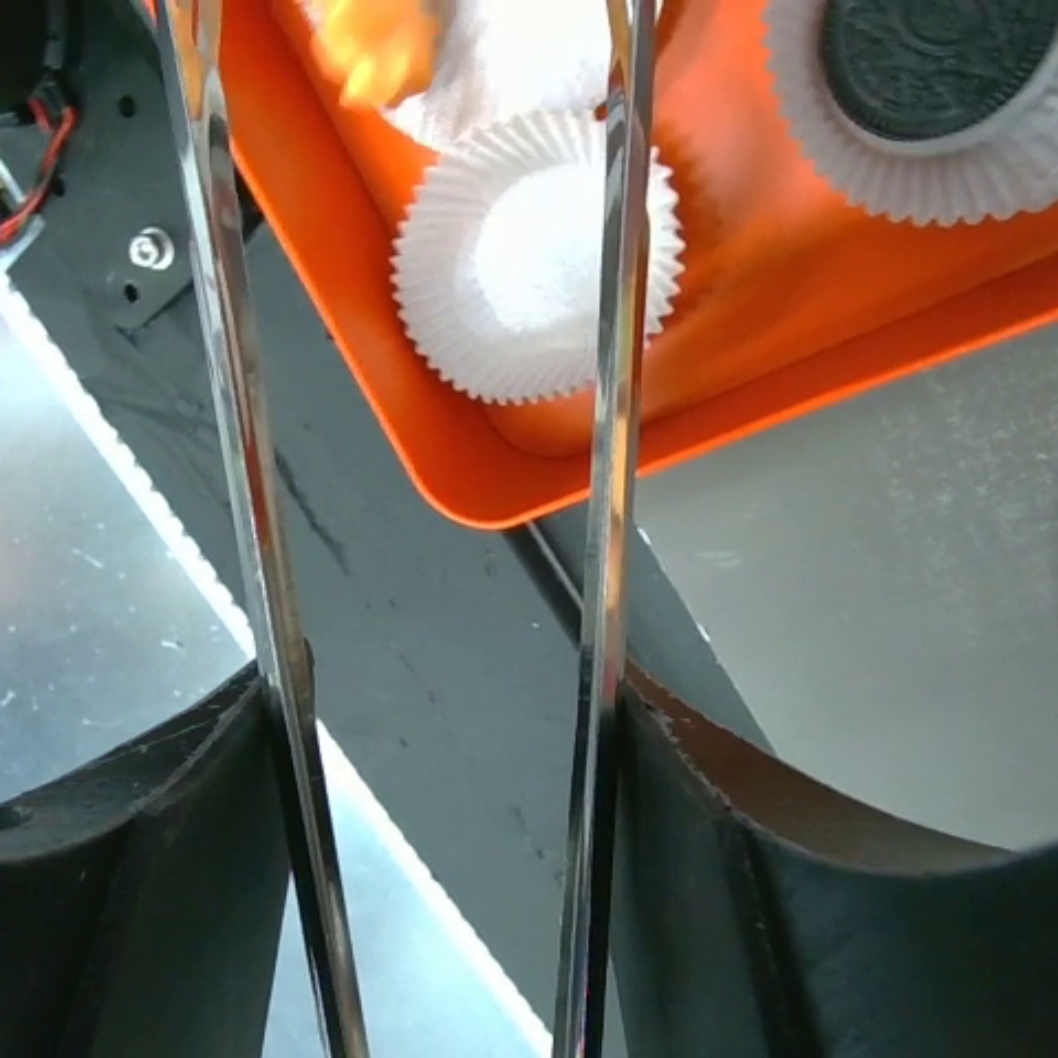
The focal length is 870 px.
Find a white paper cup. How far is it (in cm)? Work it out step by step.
Position in the image: (499, 247)
Edges: (493, 402), (501, 124)
Size in the image = √((501 − 493)² + (402 − 124)²) = 278 px
Actual size ≈ 6.9 cm
Distance = focal length × actual size / size in the image = 870 × 6.9 / 278 = 21.6 cm
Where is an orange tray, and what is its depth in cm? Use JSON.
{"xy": [812, 303], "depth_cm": 21.9}
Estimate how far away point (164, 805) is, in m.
0.077
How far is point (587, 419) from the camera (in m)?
0.253
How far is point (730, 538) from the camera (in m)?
0.257
